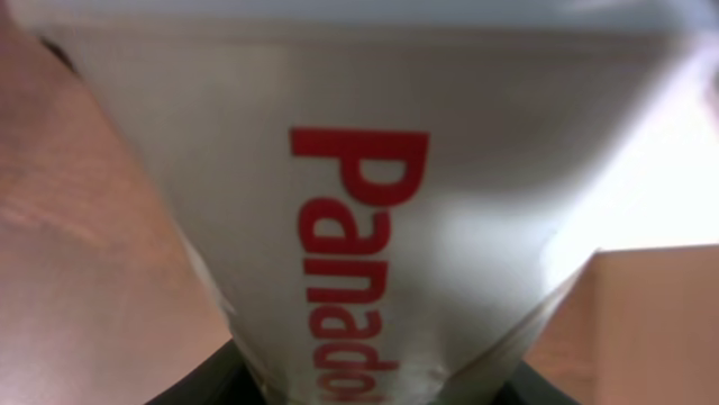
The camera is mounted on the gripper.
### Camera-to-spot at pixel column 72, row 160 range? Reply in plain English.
It's roughly 0.381 m from the lens.

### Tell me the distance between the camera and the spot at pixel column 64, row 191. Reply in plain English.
Approximately 0.373 m.

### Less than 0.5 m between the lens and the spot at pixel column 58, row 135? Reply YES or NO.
YES.

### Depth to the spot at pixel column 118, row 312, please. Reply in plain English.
Estimated at 0.383 m.

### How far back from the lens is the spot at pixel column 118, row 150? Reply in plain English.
The depth is 0.406 m.

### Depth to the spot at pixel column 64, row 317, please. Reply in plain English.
Maybe 0.357 m.

